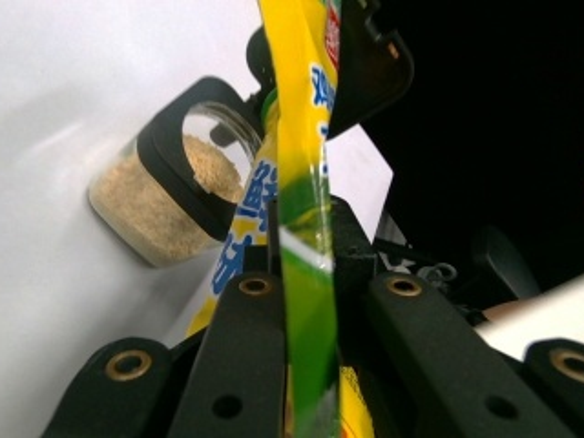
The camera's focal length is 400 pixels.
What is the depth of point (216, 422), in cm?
4.8
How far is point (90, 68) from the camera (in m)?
0.257
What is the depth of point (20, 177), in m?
0.208
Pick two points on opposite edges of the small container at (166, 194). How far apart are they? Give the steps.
True size ~ 10.2 cm
Opposite edges: (126, 241), (252, 114)
Size in pixels = sqrt((252 - 126)**2 + (241 - 114)**2) = 179 px
